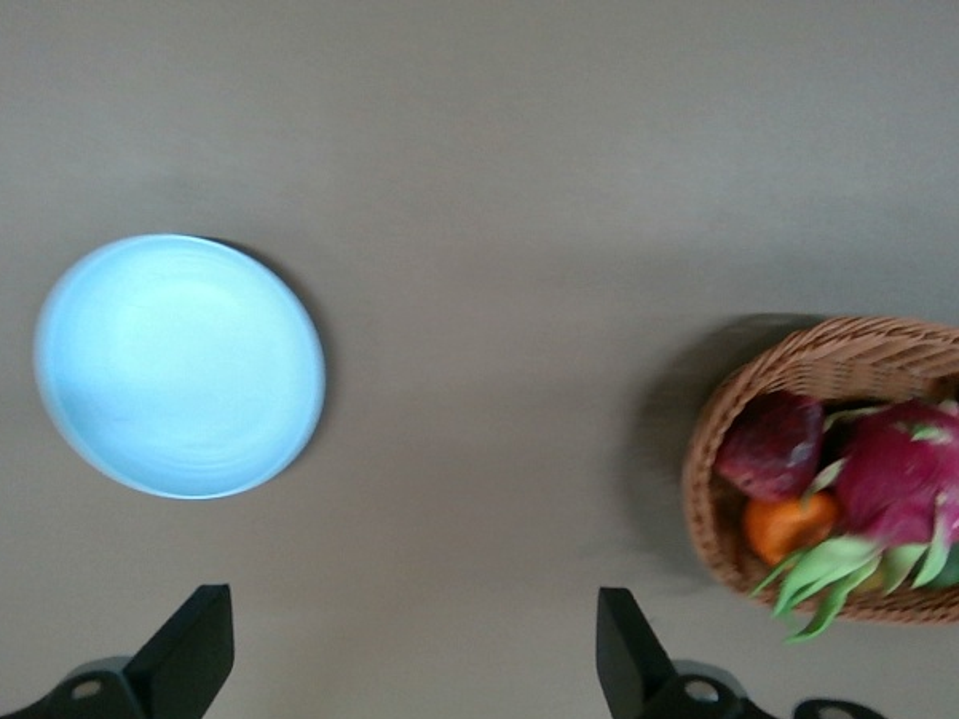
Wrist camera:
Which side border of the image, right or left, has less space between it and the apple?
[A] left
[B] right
B
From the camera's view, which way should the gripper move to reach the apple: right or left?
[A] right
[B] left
A
